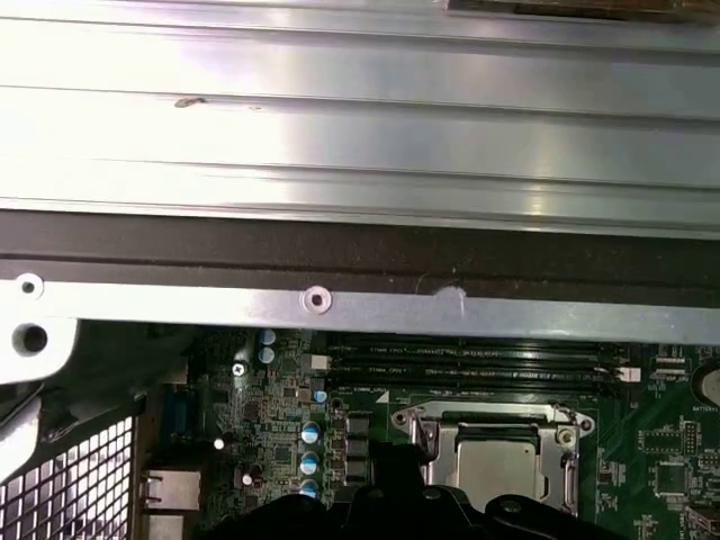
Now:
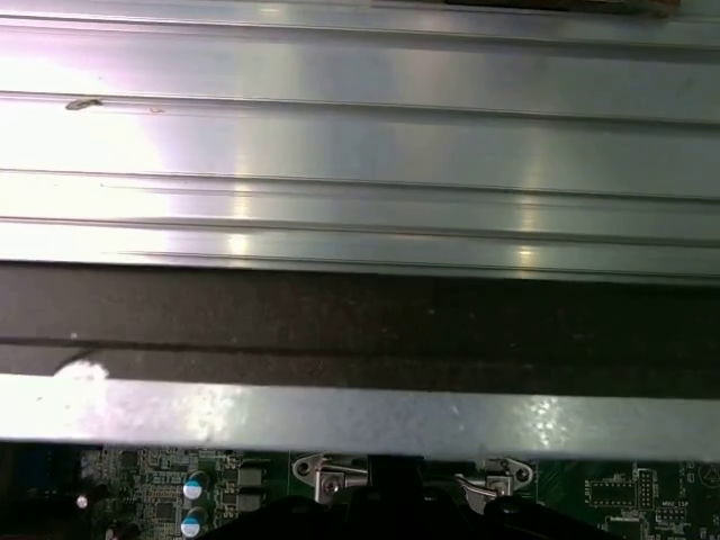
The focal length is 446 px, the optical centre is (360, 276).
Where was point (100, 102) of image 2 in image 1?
[205, 101]
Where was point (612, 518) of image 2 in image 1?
[661, 462]
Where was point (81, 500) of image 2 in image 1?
[218, 442]
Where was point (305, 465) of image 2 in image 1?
[401, 416]
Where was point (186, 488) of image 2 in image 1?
[304, 434]
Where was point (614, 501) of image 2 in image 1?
[663, 448]
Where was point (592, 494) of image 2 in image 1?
[644, 442]
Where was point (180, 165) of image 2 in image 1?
[276, 157]
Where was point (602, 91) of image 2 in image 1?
[652, 93]
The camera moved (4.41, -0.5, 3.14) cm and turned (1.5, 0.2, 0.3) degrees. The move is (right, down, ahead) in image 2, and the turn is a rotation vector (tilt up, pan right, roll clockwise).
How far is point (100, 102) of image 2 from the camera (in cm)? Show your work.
Match in image 1: (205, 101)
Lens distortion: small
With the camera's turn undone = (205, 101) rotated by (-1.5, -0.2, -0.3) degrees = (204, 115)
Disparity in x = 204 - 100 = 104 px
Pixels from centre = 204 - 360 = -156 px
Depth = (focal length * move right - pixels from centre * move ahead) / disparity = (446 * 4.41 - (-156) * 3.14) / 104 = (1966.86 - (-489.84)) / 104 = 2456.7 / 104 = 23.6 cm
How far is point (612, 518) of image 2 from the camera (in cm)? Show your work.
Match in image 1: (661, 462)
Lens distortion: small
With the camera's turn undone = (661, 462) rotated by (-1.5, -0.2, -0.3) degrees = (663, 474)
Disparity in x = 663 - 612 = 51 px
Pixels from centre = 663 - 360 = 303 px
Depth = (focal length * move right - pixels from centre * move ahead) / disparity = (446 * 4.41 - 303 * 3.14) / 51 = (1966.86 - 951.42) / 51 = 1015.44 / 51 = 19.9 cm
